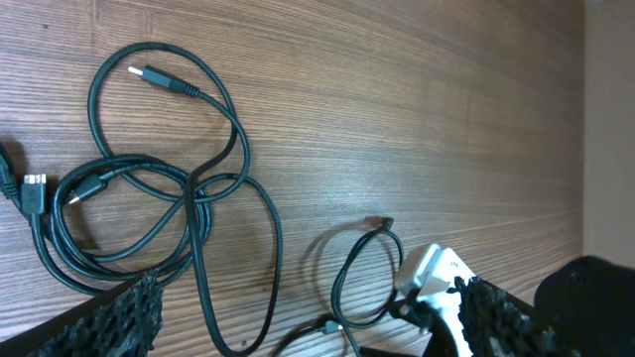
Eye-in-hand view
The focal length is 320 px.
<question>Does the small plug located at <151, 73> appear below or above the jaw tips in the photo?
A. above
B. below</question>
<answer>A</answer>
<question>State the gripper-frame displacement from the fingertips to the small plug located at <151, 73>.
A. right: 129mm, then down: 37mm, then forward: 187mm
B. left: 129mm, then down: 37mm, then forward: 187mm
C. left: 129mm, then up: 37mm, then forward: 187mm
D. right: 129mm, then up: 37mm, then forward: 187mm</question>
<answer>C</answer>
